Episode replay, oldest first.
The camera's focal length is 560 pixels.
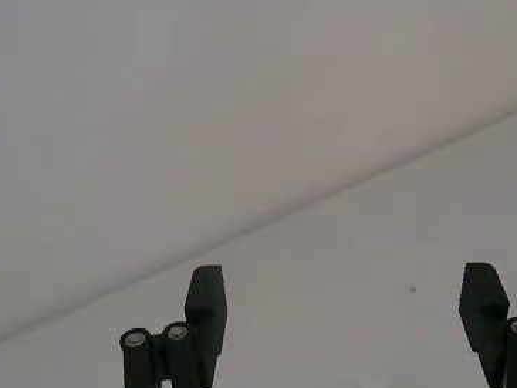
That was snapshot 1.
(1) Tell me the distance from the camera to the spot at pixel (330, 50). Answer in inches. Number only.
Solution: 18.7
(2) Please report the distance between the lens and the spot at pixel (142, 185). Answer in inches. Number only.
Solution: 17.7
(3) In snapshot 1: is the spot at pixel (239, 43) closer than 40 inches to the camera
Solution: yes
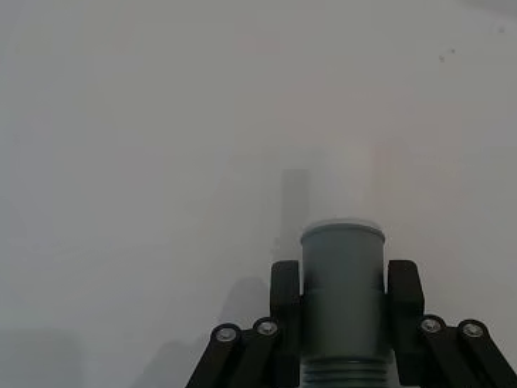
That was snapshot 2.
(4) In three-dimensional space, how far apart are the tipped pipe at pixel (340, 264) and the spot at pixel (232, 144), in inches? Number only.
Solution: 3.1
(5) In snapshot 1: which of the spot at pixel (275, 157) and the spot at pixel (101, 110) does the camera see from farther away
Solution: spot at pixel (275, 157)
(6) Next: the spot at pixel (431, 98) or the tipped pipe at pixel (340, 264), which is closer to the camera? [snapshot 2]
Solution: tipped pipe at pixel (340, 264)
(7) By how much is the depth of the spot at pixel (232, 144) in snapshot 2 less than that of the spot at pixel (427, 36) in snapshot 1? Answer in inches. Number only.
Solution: 11.1
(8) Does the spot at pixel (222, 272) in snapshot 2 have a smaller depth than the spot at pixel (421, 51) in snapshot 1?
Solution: yes
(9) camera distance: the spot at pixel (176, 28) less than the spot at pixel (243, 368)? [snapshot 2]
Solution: no
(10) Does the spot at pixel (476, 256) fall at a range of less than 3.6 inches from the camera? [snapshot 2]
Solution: no
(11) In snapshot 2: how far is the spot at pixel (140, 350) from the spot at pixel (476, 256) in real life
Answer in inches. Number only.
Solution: 4.8
